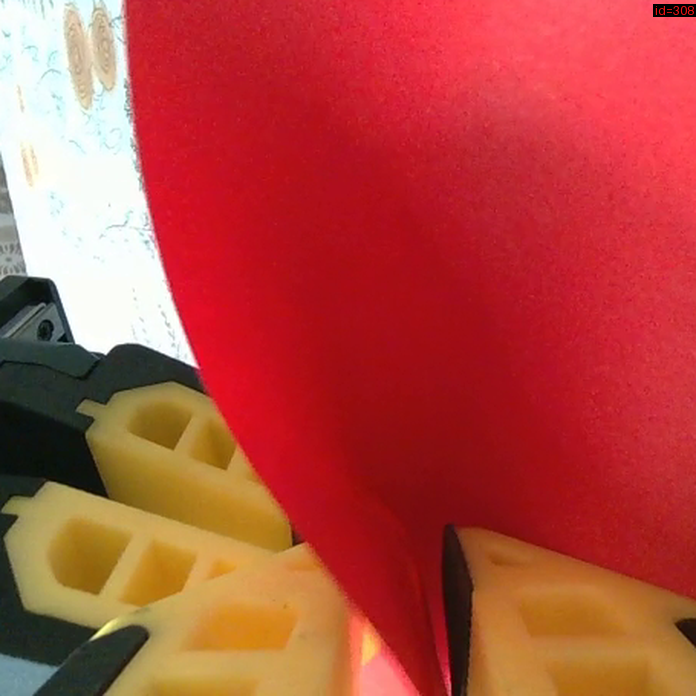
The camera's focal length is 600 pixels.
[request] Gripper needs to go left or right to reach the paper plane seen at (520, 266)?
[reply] I'd say right.
